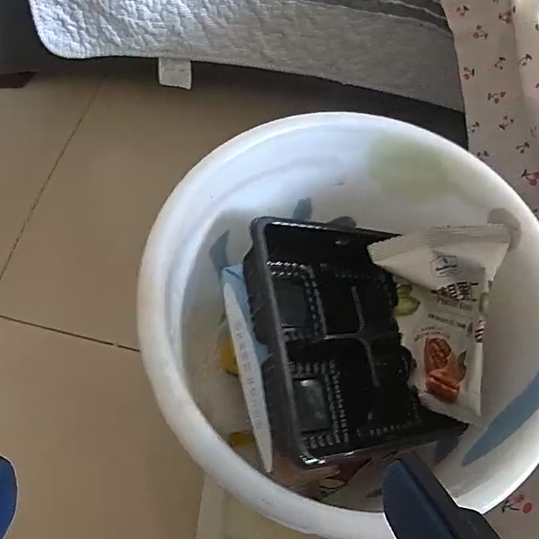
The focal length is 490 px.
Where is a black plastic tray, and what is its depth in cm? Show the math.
Pixel: (321, 302)
Endpoints: (322, 223), (373, 453)
Size in the image = sqrt((373 - 322)**2 + (453 - 223)**2) = 236 px
Real size ~ 11.7 cm
Depth = focal length * real size / size in the image = 490 * 11.7 / 236 = 24.3 cm
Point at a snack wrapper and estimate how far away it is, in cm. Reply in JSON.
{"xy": [445, 271], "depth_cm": 23.1}
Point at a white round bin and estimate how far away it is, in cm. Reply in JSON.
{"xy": [383, 173], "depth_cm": 23.3}
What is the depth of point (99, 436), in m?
0.494
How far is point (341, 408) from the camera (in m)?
0.237
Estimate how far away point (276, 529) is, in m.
0.322
